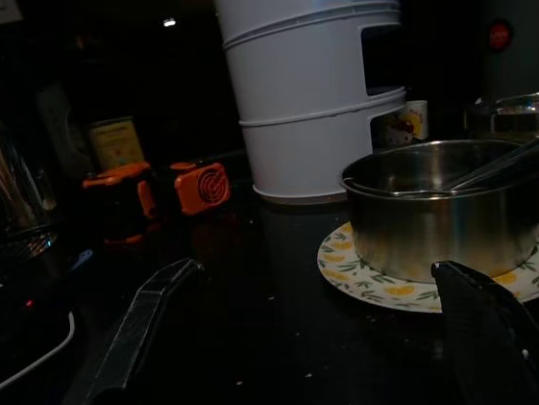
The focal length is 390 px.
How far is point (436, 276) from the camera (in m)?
0.11
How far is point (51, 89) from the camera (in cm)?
49.1
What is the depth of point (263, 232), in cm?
44.6
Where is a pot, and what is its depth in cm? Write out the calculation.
Position in the image: (484, 230)
Edge pixels: (350, 219), (537, 202)
Apparent span = √((537 - 350)² + (219 - 202)²) = 188 px
Physical span ≈ 12.8 cm
Depth = focal length · physical span / apparent span = 390 · 12.8 / 188 = 26.6 cm
